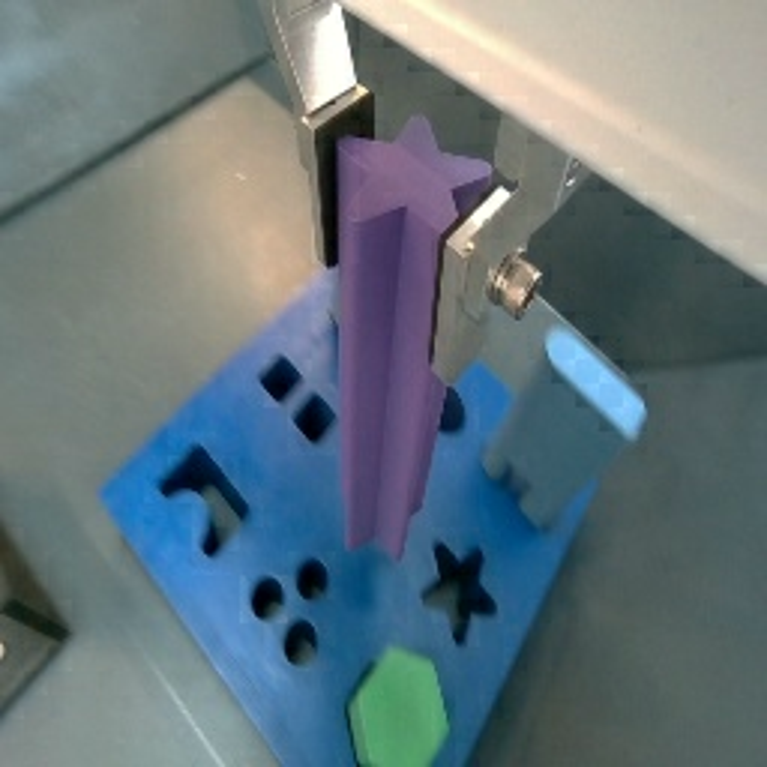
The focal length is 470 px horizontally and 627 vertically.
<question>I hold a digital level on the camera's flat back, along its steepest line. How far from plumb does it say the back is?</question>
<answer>around 58 degrees</answer>
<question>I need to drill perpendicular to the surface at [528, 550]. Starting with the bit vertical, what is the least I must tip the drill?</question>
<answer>around 0 degrees</answer>
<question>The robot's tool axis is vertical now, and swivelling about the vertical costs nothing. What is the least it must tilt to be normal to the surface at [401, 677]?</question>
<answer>around 1 degree</answer>
